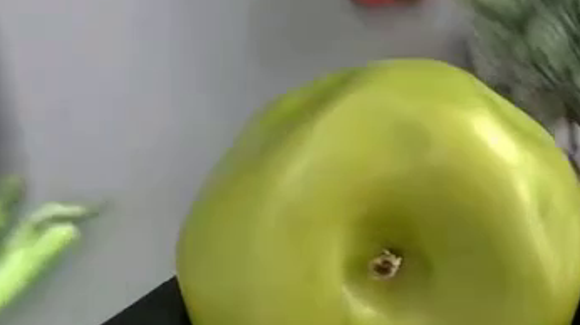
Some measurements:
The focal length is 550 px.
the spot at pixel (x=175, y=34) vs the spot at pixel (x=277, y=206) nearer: spot at pixel (x=277, y=206)
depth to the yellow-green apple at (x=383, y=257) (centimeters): 7.9
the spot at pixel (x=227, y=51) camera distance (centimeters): 36.2
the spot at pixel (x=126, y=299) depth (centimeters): 30.7
